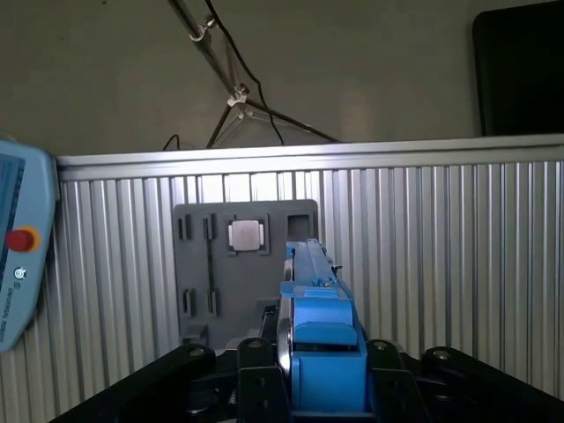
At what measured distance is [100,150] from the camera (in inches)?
53.05

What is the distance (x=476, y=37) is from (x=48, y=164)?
4.610 ft

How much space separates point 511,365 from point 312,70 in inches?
44.94

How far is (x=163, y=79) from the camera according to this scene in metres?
1.348

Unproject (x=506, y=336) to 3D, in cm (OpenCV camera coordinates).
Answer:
(33.0, 17.6, 50.8)

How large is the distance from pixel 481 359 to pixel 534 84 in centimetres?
111.1

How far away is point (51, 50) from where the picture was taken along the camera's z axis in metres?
1.368

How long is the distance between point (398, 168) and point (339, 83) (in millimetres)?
916

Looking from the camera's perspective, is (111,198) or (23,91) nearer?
(111,198)

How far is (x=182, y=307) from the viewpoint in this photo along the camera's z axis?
49.0 centimetres

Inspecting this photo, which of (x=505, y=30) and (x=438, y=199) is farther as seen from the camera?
(x=505, y=30)

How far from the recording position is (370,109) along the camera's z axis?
4.312ft

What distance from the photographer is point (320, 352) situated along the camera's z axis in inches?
4.19

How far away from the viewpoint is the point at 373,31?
1317 millimetres

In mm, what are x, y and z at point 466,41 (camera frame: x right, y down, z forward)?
(704, -664, 1314)

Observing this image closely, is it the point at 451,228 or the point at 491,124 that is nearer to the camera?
the point at 451,228

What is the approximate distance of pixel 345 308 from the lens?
115mm

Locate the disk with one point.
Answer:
(313, 273)
